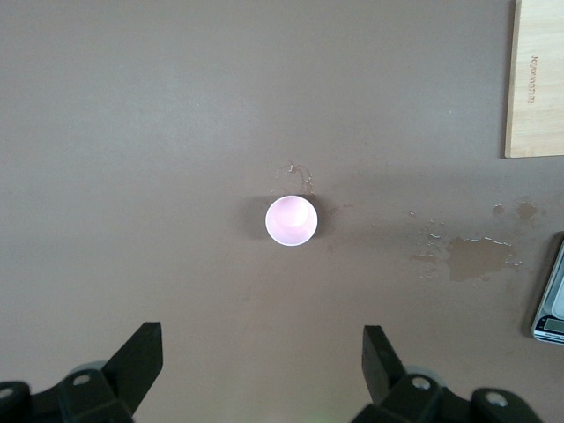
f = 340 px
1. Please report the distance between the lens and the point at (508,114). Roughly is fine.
0.55 metres
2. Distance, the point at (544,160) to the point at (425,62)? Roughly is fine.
0.26 metres
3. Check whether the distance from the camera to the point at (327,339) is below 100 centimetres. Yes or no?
Yes
